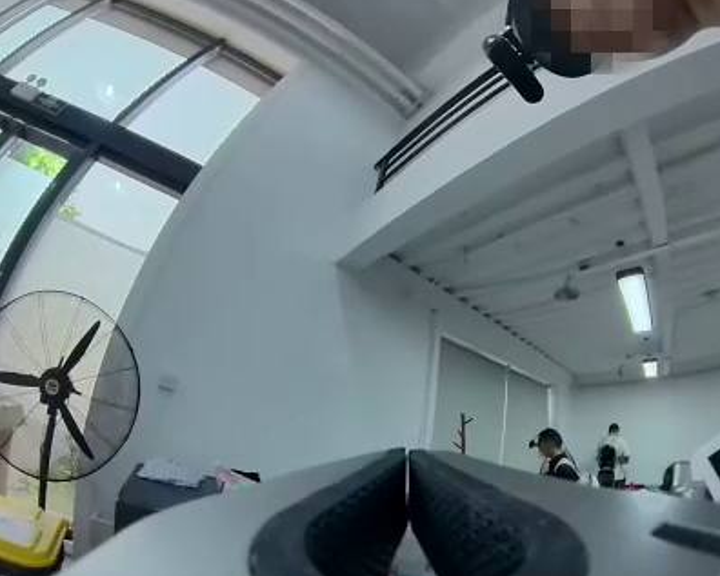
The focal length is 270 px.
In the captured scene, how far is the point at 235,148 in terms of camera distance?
2.220 meters

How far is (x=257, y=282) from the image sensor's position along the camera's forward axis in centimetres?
203.3

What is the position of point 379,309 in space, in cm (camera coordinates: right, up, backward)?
(17.9, -20.8, -260.1)

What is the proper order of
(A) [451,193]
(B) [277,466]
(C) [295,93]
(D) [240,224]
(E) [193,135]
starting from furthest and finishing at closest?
(C) [295,93] → (E) [193,135] → (D) [240,224] → (B) [277,466] → (A) [451,193]

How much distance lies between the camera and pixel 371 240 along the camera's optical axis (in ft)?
6.573

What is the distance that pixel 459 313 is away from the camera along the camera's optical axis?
3.227 meters

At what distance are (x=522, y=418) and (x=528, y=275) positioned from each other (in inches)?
111.53

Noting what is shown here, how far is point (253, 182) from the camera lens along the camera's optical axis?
2.240m

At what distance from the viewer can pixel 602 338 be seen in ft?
10.539

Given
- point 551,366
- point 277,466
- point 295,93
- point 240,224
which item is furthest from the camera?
point 551,366

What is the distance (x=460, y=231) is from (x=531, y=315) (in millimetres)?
1889

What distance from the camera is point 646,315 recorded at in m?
1.774

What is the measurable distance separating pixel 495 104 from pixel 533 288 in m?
2.096

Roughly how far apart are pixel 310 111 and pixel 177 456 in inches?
131.36

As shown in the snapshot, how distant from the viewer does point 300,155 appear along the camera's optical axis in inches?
102.08

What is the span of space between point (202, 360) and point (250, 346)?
12.98 inches

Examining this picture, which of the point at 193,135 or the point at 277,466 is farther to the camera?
the point at 193,135

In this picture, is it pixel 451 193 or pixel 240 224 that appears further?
pixel 240 224

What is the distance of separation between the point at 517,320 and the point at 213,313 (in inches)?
141.10

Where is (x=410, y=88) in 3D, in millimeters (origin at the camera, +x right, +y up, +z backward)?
(599, 2799, -3343)

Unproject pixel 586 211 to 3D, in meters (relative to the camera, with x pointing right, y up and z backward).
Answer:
(1.678, 0.621, -1.621)

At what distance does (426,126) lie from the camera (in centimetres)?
246.1

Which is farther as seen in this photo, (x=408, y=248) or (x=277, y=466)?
(x=408, y=248)
